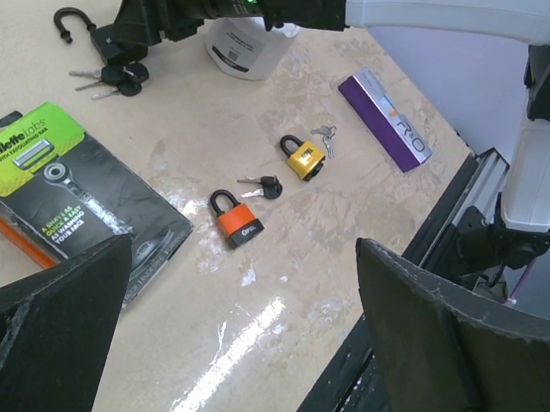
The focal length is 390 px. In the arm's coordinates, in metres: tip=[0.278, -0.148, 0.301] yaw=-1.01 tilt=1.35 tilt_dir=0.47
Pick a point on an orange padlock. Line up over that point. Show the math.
Orange padlock: pixel (240, 226)
Going straight down, the gripper lands at: (137, 331)
Offset right in the image ≈ 0.098 m
Offset up in the image ≈ 0.119 m
Image right, in the arm's axes = (cos(yaw), sin(yaw)) = (cos(-1.01), sin(-1.01)) = (0.532, -0.847)
Image up, in the arm's axes = (-sin(yaw), cos(yaw)) = (0.847, 0.532)
Move = offset right · image right + offset up · image up = 0.098 · (0.532, -0.847) + 0.119 · (0.847, 0.532) = (0.153, -0.020) m
Goal = tip + move = (0.278, -0.148) + (0.153, -0.020) = (0.431, -0.168) m
Length of the move = √(0.153² + (-0.020)²) = 0.154 m
Lined up before the move (within 0.02 m)? 0.154 ≥ 0.02, so no
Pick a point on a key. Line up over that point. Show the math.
Key: pixel (128, 88)
Going straight down, the gripper lands at: (137, 331)
Offset right in the image ≈ -0.053 m
Offset up in the image ≈ 0.284 m
Image right, in the arm's axes = (cos(yaw), sin(yaw)) = (cos(-1.01), sin(-1.01)) = (0.532, -0.847)
Image up, in the arm's axes = (-sin(yaw), cos(yaw)) = (0.847, 0.532)
Move = offset right · image right + offset up · image up = -0.053 · (0.532, -0.847) + 0.284 · (0.847, 0.532) = (0.212, 0.196) m
Goal = tip + move = (0.278, -0.148) + (0.212, 0.196) = (0.490, 0.048) m
Length of the move = √(0.212² + 0.196²) = 0.289 m
Lined up before the move (within 0.02 m)? 0.289 ≥ 0.02, so no
